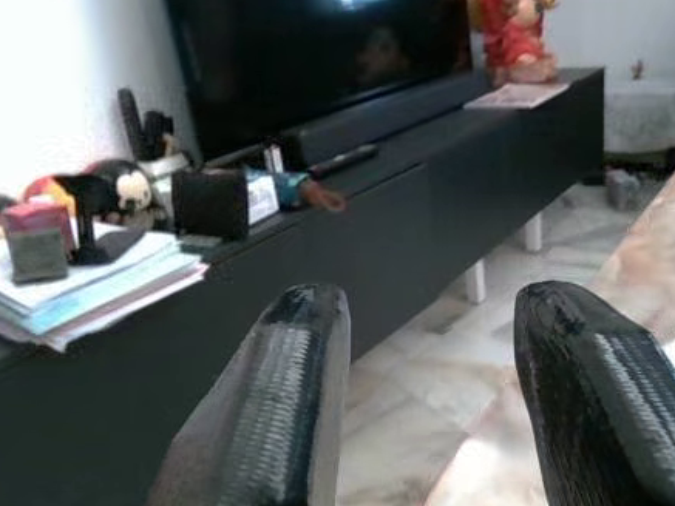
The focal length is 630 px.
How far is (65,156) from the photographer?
1.099 m

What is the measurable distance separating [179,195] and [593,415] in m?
0.962

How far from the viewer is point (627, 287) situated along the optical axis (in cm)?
32.9

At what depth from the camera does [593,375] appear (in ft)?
0.219

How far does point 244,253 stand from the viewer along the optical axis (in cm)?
91.4

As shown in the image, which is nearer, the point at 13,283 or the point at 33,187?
the point at 13,283

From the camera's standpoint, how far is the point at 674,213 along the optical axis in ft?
1.343

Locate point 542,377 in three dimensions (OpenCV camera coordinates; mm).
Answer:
(28, 17, 83)

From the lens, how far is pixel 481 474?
227mm

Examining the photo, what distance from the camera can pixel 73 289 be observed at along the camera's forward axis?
0.748m

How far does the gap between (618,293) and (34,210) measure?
2.331 feet

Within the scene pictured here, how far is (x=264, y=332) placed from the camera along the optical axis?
7.6cm

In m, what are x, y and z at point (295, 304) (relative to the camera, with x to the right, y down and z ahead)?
(-0.006, 0.007, 0.085)

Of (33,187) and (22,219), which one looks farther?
(33,187)

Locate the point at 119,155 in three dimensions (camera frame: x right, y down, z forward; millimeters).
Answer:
(-394, -178, 1169)

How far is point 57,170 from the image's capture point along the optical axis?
1.092m

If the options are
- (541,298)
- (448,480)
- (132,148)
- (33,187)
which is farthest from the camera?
(132,148)

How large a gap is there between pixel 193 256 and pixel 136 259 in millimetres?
70

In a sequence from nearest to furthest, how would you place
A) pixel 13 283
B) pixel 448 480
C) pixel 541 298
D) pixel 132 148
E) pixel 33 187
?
pixel 541 298 < pixel 448 480 < pixel 13 283 < pixel 33 187 < pixel 132 148

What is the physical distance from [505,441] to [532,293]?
16.3 cm

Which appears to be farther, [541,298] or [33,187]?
[33,187]

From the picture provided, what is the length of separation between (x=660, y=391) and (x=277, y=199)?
960 mm

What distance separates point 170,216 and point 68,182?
0.283 m
